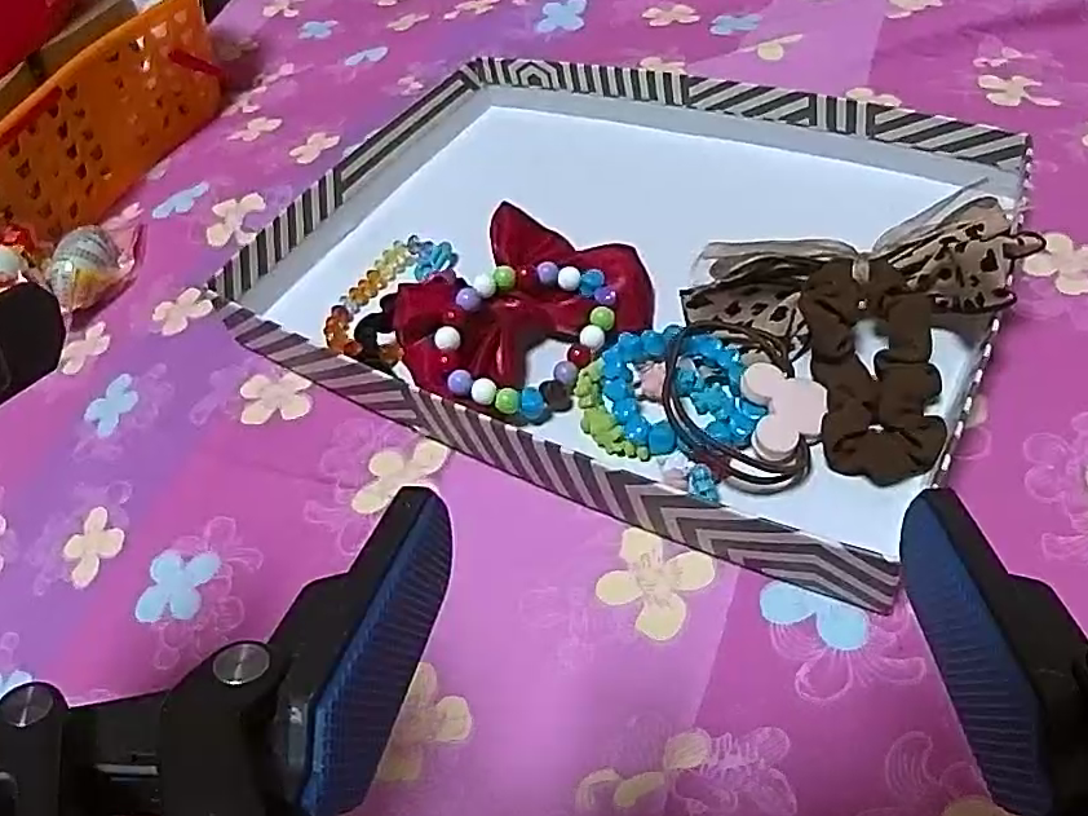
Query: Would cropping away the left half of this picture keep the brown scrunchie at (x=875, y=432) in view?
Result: yes
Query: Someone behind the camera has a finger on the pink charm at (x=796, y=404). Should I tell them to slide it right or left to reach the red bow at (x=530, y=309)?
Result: left
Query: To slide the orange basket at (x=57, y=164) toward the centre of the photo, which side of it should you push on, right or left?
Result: left
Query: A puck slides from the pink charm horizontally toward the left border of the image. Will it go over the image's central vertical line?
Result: yes
